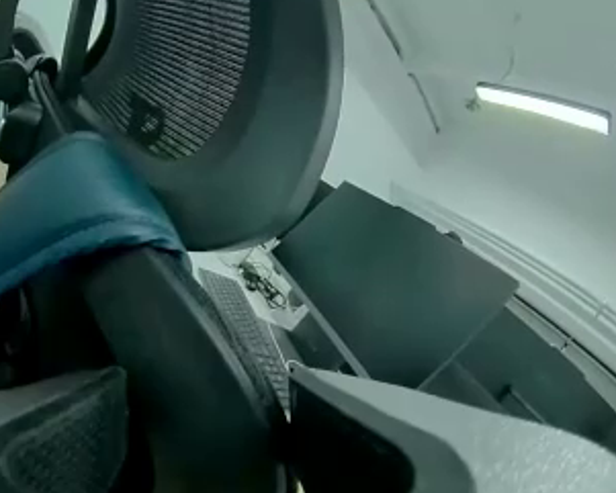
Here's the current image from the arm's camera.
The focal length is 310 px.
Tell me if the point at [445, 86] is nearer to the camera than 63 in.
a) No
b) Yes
a
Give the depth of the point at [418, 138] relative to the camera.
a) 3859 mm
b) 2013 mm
a
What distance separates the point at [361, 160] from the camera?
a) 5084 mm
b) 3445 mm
b
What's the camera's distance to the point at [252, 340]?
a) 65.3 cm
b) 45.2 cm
a
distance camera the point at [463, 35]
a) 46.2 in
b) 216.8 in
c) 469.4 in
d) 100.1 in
d
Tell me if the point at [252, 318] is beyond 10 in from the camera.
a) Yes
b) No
a
